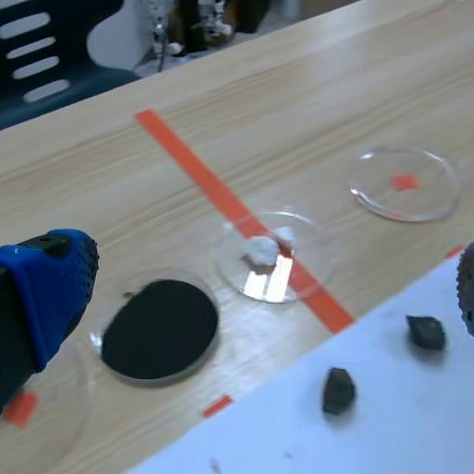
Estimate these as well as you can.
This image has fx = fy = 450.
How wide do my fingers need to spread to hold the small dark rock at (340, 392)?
That'd be about 0.018 metres.
